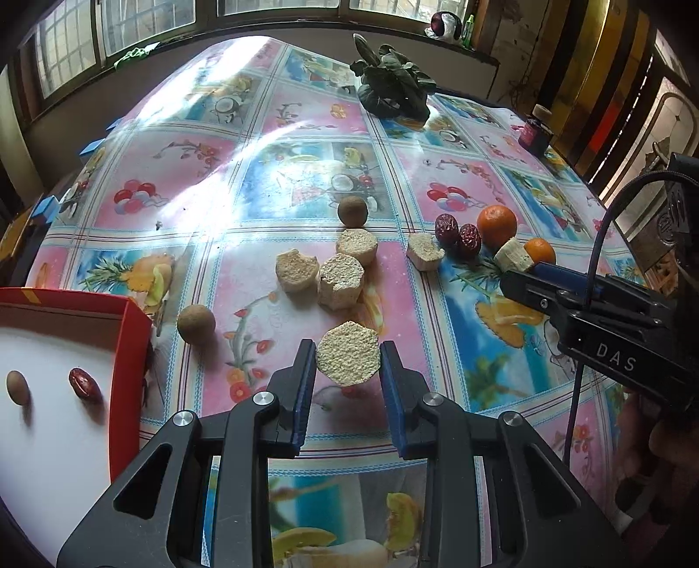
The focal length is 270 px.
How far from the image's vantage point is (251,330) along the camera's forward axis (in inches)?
5.76

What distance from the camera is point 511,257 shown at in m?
0.171

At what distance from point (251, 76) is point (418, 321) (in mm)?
385

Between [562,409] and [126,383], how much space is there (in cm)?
27.7

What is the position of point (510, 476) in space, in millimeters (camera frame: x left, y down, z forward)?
(-41, 48, 45)

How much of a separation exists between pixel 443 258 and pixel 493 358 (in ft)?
0.264

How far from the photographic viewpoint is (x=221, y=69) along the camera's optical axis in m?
0.263

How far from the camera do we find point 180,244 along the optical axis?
174 mm

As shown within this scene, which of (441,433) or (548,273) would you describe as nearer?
(441,433)

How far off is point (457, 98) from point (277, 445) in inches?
26.21

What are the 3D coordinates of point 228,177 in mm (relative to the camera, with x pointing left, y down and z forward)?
(109, -100, 219)

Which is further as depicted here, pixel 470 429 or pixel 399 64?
pixel 399 64

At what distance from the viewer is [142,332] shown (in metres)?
0.125

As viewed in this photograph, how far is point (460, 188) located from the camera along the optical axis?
0.241 m

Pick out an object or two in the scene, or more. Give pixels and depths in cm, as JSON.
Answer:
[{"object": "counter", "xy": [306, 144], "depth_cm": 25.5}]

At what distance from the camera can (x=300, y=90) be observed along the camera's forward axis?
0.314 m

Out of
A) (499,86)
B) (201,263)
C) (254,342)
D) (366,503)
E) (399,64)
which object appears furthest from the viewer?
(499,86)

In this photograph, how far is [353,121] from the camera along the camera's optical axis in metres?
0.303
